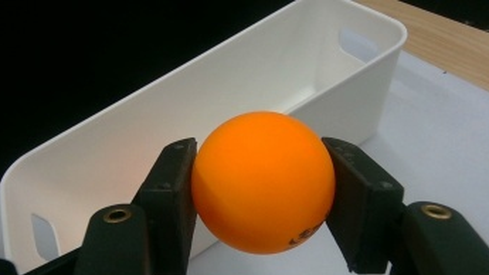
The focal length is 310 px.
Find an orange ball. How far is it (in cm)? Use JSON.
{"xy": [262, 177], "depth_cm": 8.2}
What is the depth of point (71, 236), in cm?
24.8
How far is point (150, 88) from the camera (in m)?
0.230
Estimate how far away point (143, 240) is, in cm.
6.5
